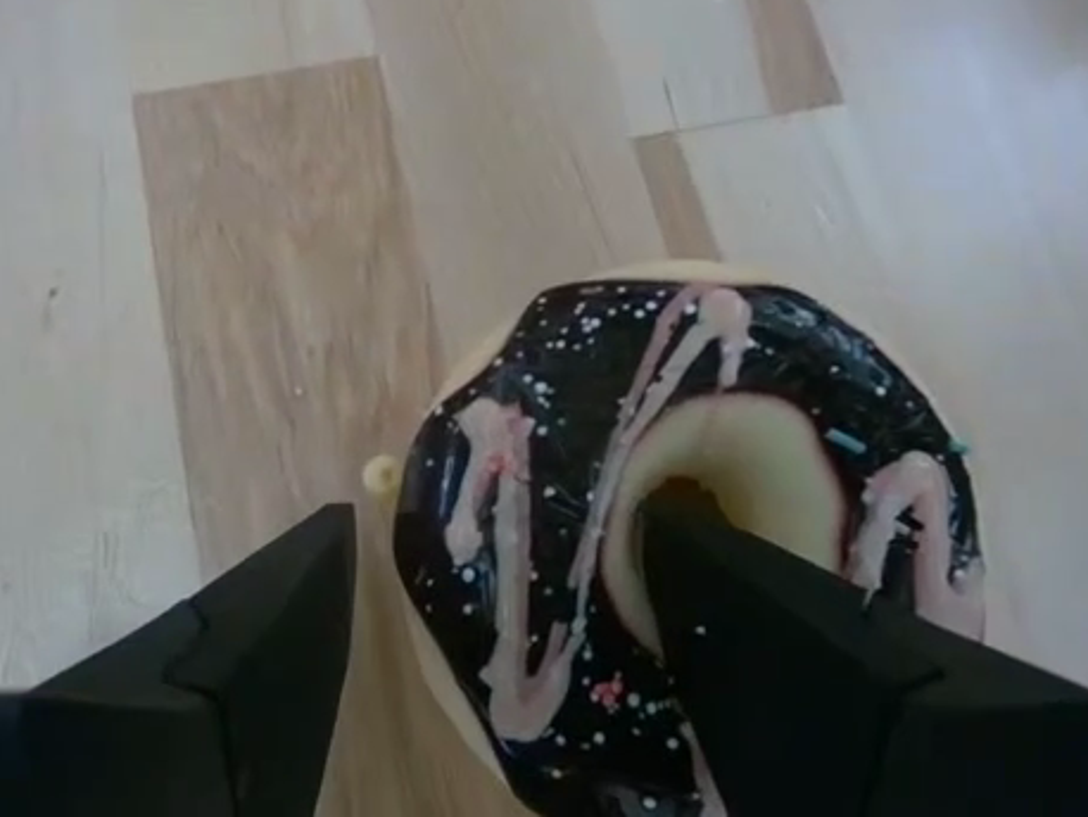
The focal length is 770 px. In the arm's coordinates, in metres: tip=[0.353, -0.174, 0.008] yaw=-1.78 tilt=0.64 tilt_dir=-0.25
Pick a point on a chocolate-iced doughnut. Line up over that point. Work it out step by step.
Chocolate-iced doughnut: pixel (554, 511)
Going straight down, the gripper lands at: (510, 531)
Gap right in the picture ≈ 0.004 m
Gap up in the picture ≈ 0.001 m
Picture right, in the arm's axes = (cos(yaw), sin(yaw)) = (cos(-1.78), sin(-1.78)) = (-0.208, -0.978)
Picture up, in the arm's axes = (-sin(yaw), cos(yaw)) = (0.978, -0.208)
Move = gap right · picture right + gap up · picture up = 0.004 · (-0.208, -0.978) + 0.001 · (0.978, -0.208) = (0.000, -0.004) m
Target = tip + move = (0.353, -0.174) + (0.000, -0.004) = (0.353, -0.178) m
Length of the move = √(0.000² + (-0.004)²) = 0.004 m
Lined up already (within 0.02 m)? 0.004 < 0.02, so yes
